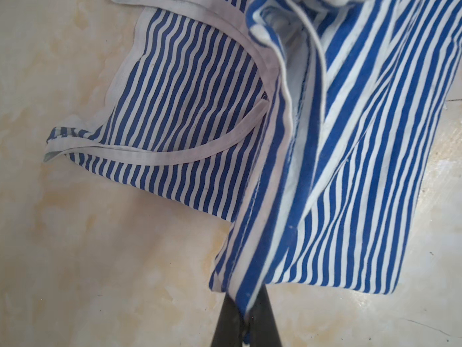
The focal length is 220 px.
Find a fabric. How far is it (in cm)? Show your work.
Pixel: (227, 86)
Endpoints: (113, 80), (423, 168)
Size in pixels = √((423 − 113)² + (168 − 80)²) = 322 px
True size ≈ 30.5 cm
Depth = focal length × true size / size in pixels = 220 × 30.5 / 322 = 20.8 cm
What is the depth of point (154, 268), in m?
0.22
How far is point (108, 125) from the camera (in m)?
0.23
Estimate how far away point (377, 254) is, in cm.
19.6
